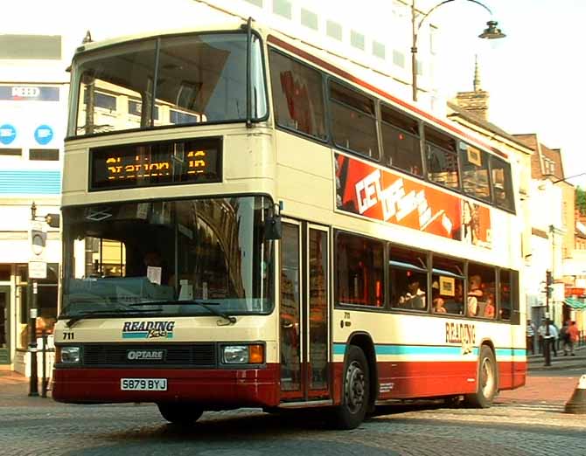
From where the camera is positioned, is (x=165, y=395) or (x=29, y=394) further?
(x=29, y=394)

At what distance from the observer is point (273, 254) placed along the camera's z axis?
11891mm

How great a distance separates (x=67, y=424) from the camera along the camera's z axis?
15.1 m

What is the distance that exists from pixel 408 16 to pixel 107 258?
34.0 meters

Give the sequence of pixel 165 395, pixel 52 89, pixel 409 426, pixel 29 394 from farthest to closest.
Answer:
pixel 52 89
pixel 29 394
pixel 409 426
pixel 165 395

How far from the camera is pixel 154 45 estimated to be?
42.0 feet

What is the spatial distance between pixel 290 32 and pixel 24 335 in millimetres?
12805

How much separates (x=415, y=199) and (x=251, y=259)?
16.6ft

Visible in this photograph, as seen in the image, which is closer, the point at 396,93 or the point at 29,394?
the point at 396,93

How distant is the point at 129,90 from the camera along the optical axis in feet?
42.3

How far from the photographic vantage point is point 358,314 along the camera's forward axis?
1412cm

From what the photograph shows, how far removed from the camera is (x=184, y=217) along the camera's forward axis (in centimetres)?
1206

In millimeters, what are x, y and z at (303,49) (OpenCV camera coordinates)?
(131, -2140, 13320)

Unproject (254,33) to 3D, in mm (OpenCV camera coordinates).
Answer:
(-429, -2146, 12273)

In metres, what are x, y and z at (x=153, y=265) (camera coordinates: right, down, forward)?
(-1.50, 0.40, 12.00)

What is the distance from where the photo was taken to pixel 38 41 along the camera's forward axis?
96.9ft

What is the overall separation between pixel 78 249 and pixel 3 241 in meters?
18.1

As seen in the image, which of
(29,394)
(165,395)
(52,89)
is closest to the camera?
(165,395)

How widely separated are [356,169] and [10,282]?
1881cm

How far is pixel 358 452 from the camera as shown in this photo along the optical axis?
11.2m

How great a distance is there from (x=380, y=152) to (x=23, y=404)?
8959 mm

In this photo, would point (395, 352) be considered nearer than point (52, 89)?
Yes

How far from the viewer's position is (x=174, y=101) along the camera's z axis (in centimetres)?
1254
